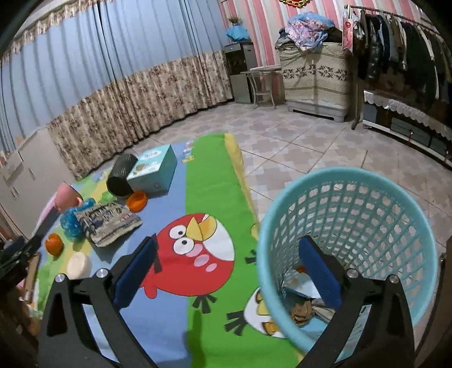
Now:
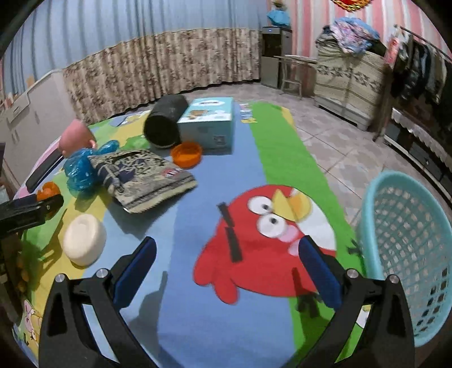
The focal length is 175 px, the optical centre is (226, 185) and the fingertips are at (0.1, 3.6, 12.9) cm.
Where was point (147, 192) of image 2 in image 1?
[109, 233]
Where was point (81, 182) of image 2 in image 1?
[73, 231]
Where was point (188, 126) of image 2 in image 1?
[133, 180]
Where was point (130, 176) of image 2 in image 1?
[100, 223]
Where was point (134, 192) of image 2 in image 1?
[101, 234]
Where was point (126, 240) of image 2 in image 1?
[103, 265]
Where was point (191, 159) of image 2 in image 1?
[139, 204]
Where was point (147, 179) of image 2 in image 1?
[109, 225]
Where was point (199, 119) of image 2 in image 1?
[139, 173]
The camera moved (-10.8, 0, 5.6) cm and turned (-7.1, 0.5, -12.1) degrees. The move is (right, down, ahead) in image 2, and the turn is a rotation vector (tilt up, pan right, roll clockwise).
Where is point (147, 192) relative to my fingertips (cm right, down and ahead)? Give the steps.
In image 1: (109, 233)
Lens distortion: too large to triangulate
Depth by eye ≈ 15.3 cm
Right of the camera ≈ -7.5 cm
Down from the camera ≈ 0.6 cm
From the fingertips = (right, down, depth) − fingertips = (-7.5, 0.6, 15.3) − (0.1, 3.6, 12.9) = (-7.6, -3.0, 2.4) cm
Between the fingers? no
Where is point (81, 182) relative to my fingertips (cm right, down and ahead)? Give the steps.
In image 1: (73, 231)
Lens distortion: too large to triangulate
Depth by eye ≈ 16.4 cm
Right of the camera ≈ -18.4 cm
Down from the camera ≈ -0.4 cm
From the fingertips = (right, down, depth) − fingertips = (-18.4, -0.4, 16.4) − (0.1, 3.6, 12.9) = (-18.5, -4.0, 3.5) cm
Between the fingers? no
